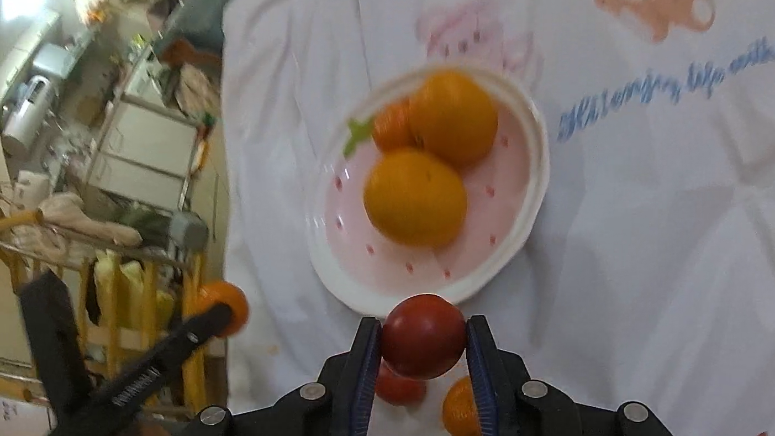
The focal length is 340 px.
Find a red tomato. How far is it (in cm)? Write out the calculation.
Location: (423, 332)
Edge pixels: (388, 316), (458, 360)
Size in pixels = √((458 − 388)² + (360 − 316)²) = 83 px
Physical size ≈ 3.0 cm
Distance from the camera = focal length × physical size / size in pixels = 340 × 3.0 / 83 = 12.3 cm
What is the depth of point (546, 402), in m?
0.071
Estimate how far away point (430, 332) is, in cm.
11.6
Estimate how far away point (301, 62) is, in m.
0.370
